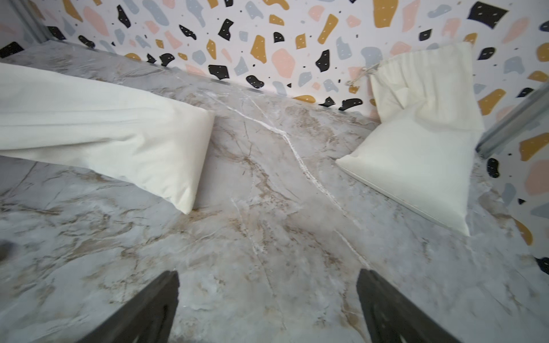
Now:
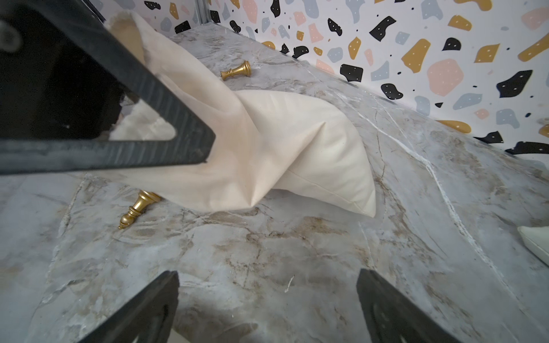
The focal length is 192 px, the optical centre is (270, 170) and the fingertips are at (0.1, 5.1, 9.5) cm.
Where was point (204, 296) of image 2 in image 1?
[75, 332]
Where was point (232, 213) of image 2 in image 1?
[102, 239]
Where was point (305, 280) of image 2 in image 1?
[186, 266]
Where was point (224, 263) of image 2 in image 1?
[98, 289]
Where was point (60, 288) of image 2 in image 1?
out of view
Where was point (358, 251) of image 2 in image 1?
[232, 222]
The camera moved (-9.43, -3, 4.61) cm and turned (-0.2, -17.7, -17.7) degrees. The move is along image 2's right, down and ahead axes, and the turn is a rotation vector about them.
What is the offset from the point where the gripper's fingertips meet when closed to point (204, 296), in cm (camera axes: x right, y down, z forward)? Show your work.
Same point in image 1: (75, 332)
Lens distortion: small
Without the rotation = (75, 332) rotated by (0.2, 17.7, 17.7) degrees = (141, 250)
Parallax in x = 141 − 204 = -63 px
Pixels from centre = 141 − 270 = -129 px
Depth = (focal length × move right − pixels from centre × move ahead) ÷ parallax = (192 × (-9.43) − (-129) × 4.61) ÷ (-63) = (-1810.56 − (-594.69)) ÷ (-63) = -1215.87 ÷ (-63) = 19.3 cm
Right of the camera ≈ -6.7 cm
Down from the camera ≈ 11.8 cm
Offset = (right, down, depth) − fingertips = (-6.7, 11.8, 19.3) − (0.1, 5.1, 9.5) = (-6.8, 6.7, 9.8) cm
Would closing now pinch that exact spot? no
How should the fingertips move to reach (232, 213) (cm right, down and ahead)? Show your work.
Same point in image 1: (102, 239)
Lens distortion: small
Without the rotation = (102, 239) rotated by (0.2, 17.7, 17.7) degrees = (176, 189)
Parallax in x = 176 − 232 = -56 px
Pixels from centre = 176 − 270 = -94 px
Depth = (focal length × move right − pixels from centre × move ahead) ÷ parallax = (192 × (-9.43) − (-94) × 4.61) ÷ (-56) = (-1810.56 − (-433.34)) ÷ (-56) = -1377.22 ÷ (-56) = 24.6 cm
Right of the camera ≈ -4.9 cm
Down from the camera ≈ 5.2 cm
Offset = (right, down, depth) − fingertips = (-4.9, 5.2, 24.6) − (0.1, 5.1, 9.5) = (-5.0, 0.1, 15.1) cm
Would closing now pinch that exact spot? no
